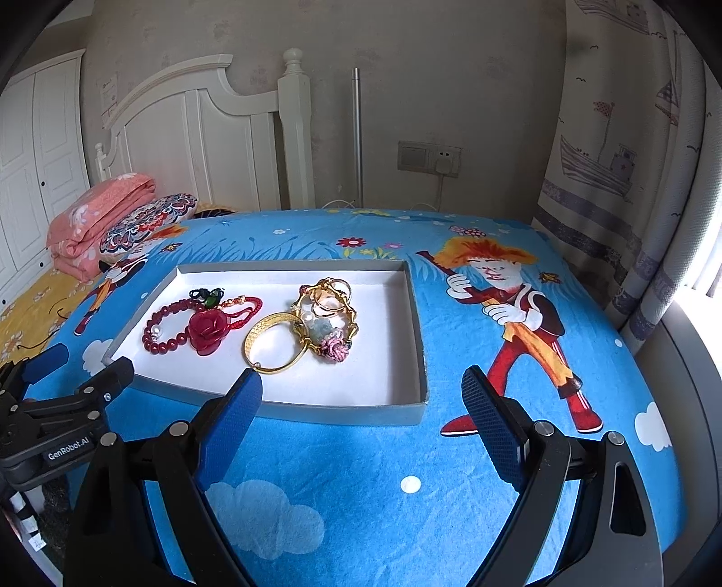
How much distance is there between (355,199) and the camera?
2.449 feet

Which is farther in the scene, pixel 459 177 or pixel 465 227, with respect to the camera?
pixel 459 177

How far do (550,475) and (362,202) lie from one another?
77.1 cm

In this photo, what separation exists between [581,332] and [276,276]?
13.93 inches

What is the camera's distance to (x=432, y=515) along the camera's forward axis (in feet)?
0.417

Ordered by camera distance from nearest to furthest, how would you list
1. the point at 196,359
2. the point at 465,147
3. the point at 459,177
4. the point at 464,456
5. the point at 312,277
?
the point at 464,456 < the point at 196,359 < the point at 312,277 < the point at 465,147 < the point at 459,177

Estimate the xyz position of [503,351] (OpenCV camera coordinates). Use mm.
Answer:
(128, 49, 229)

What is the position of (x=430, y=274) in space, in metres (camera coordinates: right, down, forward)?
(0.081, -0.029, 0.330)

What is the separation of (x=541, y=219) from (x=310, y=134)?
674 millimetres

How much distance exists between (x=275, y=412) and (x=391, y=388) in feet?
0.287

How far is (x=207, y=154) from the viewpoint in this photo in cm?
80.5

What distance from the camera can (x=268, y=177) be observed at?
810 mm

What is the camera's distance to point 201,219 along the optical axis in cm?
48.4

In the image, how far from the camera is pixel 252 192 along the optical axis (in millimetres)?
855

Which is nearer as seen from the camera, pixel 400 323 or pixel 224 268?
pixel 400 323

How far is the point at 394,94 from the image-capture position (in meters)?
0.608

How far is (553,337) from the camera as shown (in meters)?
0.239

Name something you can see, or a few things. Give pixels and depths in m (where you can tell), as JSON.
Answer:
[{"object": "gold bangle", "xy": [273, 342]}, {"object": "red bead bracelet", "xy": [165, 329]}, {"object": "curtain", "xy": [632, 180]}, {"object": "pink knot", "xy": [335, 348], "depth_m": 0.213}]
